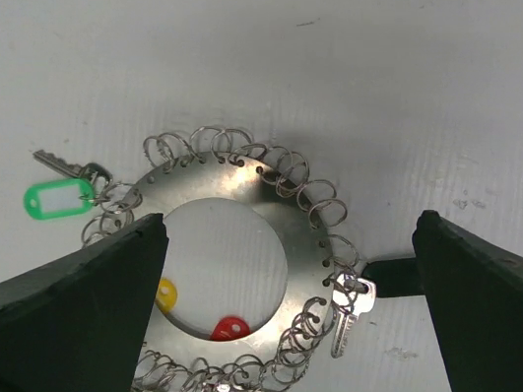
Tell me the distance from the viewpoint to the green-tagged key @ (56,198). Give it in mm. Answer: 260 mm
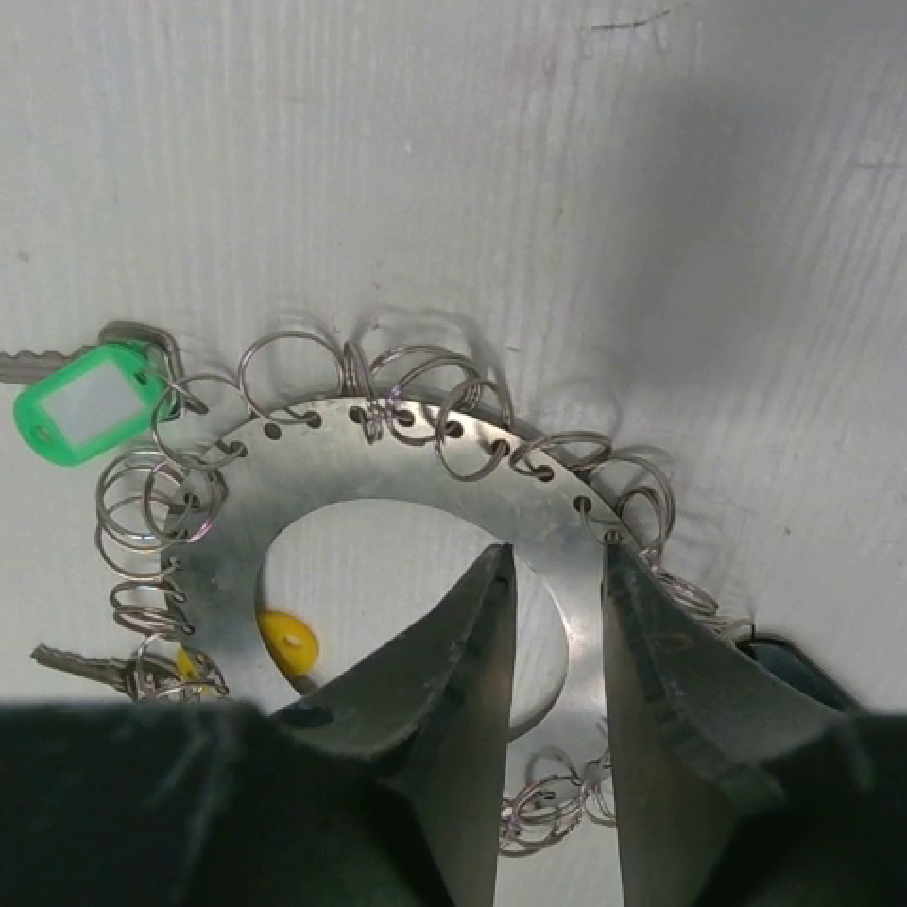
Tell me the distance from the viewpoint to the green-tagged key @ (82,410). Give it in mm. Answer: 203 mm
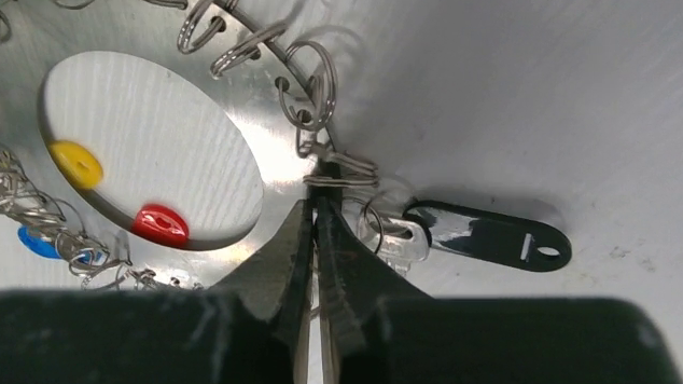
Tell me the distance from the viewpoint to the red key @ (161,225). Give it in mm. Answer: 186 mm
